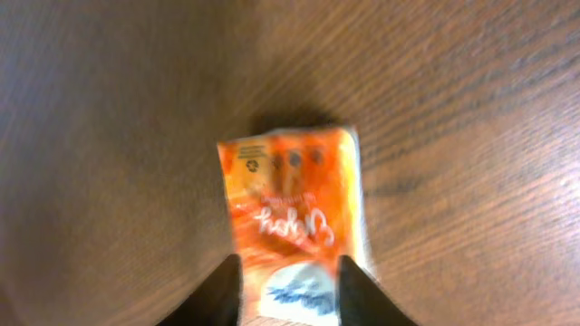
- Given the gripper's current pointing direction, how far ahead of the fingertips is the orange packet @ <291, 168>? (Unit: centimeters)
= 2.0
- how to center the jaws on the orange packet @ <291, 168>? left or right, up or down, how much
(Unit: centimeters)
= right 0.1, up 2.6
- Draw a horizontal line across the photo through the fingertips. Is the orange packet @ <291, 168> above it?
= yes
